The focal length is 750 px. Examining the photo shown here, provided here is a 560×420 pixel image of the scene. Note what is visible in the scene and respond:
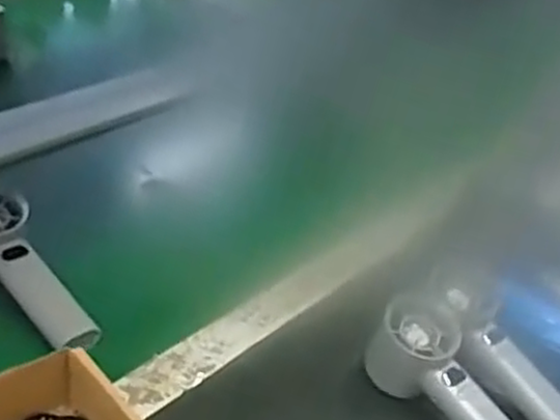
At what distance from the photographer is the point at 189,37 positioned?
56.74 inches

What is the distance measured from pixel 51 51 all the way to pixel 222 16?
12.67 inches

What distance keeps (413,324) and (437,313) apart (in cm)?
2.0

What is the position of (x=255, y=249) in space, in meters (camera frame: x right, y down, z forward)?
(-0.027, 0.046, 0.875)

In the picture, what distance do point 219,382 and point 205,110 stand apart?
57.5cm

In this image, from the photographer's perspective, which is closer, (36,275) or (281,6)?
(36,275)

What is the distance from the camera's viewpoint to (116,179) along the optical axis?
33.42 inches

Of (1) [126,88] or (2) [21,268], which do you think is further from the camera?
(1) [126,88]

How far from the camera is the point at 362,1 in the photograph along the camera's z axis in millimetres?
1557

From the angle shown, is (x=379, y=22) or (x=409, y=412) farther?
(x=379, y=22)

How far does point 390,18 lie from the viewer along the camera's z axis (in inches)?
62.00

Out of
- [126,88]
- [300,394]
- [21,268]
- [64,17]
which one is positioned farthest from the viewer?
[64,17]

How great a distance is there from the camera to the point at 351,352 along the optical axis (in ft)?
1.847

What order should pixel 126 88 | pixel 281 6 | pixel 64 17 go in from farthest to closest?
pixel 281 6 > pixel 64 17 > pixel 126 88

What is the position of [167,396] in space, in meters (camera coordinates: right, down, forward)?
(-0.079, 0.131, 0.524)

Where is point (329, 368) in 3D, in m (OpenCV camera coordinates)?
(0.036, 0.117, 0.547)

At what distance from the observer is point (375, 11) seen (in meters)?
1.565

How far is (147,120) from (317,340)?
0.474 meters

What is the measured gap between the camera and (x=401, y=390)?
53.3 cm

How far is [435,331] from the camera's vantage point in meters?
0.538

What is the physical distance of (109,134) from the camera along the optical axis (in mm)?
888

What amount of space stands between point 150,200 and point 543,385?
48.7cm

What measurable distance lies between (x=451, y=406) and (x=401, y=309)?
8.0cm
